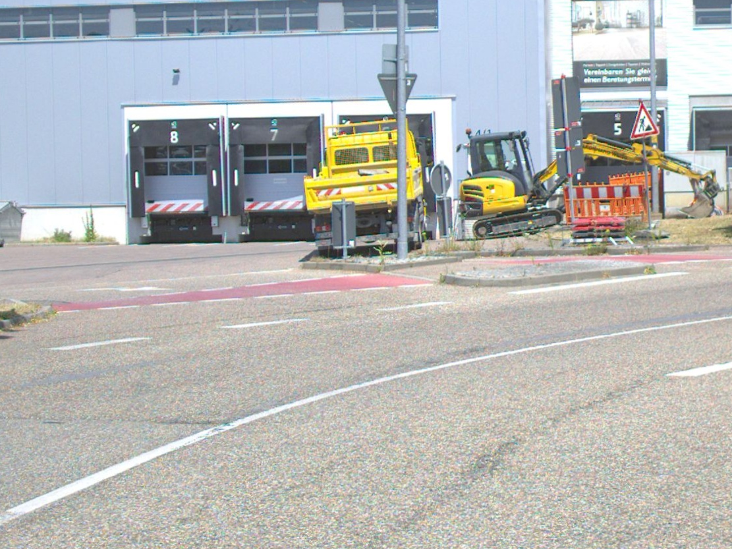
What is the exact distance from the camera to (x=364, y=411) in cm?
1479

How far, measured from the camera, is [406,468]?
468 inches

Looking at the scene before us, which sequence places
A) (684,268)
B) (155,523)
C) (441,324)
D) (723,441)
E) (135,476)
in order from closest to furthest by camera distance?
(155,523) < (135,476) < (723,441) < (441,324) < (684,268)

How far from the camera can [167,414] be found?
48.4 ft

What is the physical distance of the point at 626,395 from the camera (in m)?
15.7

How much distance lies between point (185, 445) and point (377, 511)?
118 inches

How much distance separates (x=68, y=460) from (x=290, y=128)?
6773cm

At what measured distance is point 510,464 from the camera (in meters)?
12.1

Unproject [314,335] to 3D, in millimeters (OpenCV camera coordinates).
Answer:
(-488, 573, 21581)

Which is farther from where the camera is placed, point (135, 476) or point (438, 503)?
point (135, 476)

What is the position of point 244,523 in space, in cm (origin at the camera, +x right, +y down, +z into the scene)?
(-54, 110, 1007)

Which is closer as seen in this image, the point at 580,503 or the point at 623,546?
the point at 623,546

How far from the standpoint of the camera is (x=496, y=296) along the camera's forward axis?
1054 inches

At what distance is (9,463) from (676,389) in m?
5.72

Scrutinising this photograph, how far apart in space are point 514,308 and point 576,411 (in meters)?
10.4

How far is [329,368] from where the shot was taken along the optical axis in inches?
709

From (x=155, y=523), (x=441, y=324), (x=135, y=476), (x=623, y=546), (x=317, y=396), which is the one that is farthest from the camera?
(x=441, y=324)

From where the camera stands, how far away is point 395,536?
31.7ft

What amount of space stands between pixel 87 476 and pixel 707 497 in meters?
3.23

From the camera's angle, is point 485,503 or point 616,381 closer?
point 485,503

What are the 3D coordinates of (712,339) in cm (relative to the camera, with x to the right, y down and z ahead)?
(318, 59, 2064)

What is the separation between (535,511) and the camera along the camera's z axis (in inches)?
406

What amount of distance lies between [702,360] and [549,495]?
788cm
